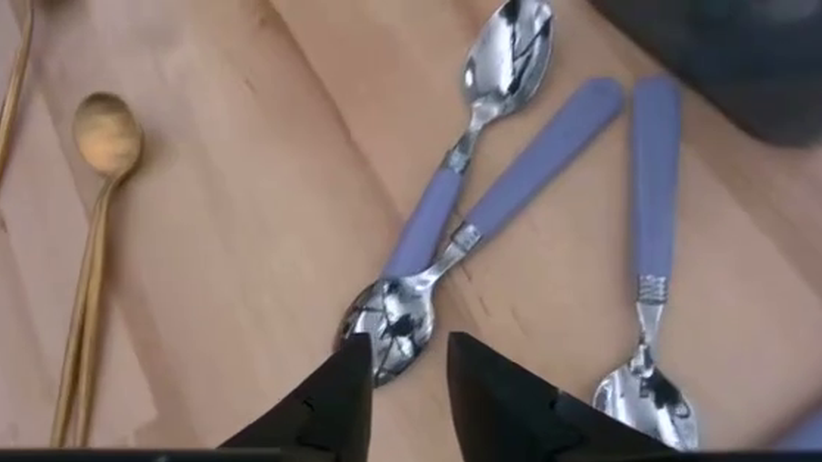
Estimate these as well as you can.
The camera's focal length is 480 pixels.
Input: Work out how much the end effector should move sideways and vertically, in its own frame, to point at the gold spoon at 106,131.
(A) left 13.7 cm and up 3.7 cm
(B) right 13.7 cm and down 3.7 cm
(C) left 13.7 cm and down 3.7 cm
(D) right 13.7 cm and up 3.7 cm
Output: A
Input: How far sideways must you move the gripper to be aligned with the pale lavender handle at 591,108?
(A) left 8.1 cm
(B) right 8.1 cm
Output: B
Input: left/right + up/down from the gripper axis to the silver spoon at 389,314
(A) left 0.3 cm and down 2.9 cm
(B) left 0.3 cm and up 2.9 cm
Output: A
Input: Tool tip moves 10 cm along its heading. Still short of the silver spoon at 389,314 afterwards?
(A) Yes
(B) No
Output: B
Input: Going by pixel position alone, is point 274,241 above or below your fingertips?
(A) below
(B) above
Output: B
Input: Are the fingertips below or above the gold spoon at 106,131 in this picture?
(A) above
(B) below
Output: B
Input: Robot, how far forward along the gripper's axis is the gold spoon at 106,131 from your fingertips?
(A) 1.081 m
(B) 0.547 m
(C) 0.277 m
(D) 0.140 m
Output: D
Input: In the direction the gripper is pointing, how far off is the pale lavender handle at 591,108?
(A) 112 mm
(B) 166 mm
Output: A
